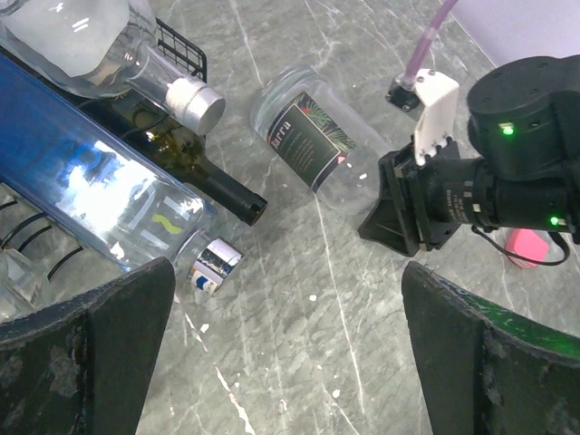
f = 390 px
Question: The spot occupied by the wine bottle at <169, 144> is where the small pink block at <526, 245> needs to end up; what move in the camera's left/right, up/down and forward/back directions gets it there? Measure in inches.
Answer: 15.8 inches left / 4.0 inches up / 5.0 inches back

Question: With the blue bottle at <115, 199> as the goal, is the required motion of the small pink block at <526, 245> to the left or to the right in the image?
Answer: left

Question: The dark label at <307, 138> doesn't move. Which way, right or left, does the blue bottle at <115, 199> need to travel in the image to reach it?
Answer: right

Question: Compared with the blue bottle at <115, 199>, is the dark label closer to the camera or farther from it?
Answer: farther

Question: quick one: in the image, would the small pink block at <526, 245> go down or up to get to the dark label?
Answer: up

